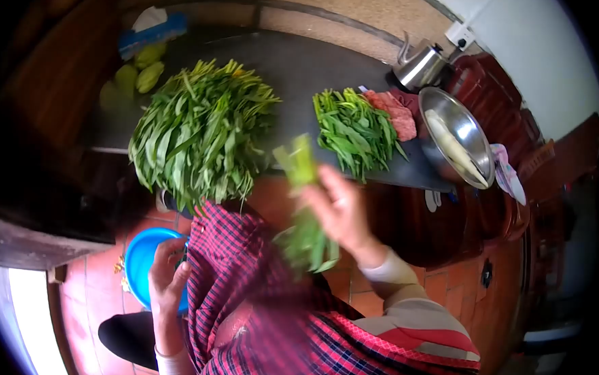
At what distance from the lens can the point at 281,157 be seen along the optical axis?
24.8 centimetres

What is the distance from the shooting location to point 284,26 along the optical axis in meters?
0.533

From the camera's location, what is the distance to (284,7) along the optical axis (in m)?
0.466

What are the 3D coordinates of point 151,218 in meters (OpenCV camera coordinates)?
(-0.646, 0.140, 0.742)

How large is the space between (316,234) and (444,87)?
74.4 cm

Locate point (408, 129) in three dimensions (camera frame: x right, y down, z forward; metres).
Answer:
(0.301, -0.158, 0.506)

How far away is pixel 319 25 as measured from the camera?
538 mm

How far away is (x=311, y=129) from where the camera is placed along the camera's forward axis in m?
0.451

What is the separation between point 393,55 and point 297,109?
19.39 inches

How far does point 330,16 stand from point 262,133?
1.562 ft

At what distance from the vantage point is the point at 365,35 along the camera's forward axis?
565 mm

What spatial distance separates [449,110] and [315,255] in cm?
61.0

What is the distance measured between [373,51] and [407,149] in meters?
0.406

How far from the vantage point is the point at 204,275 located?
45.7 centimetres

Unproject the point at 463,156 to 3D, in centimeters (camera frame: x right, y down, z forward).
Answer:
(45.7, -8.4, 44.5)

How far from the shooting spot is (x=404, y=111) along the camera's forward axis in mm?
530

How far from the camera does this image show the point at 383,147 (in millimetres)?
478

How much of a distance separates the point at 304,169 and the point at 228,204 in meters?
0.302
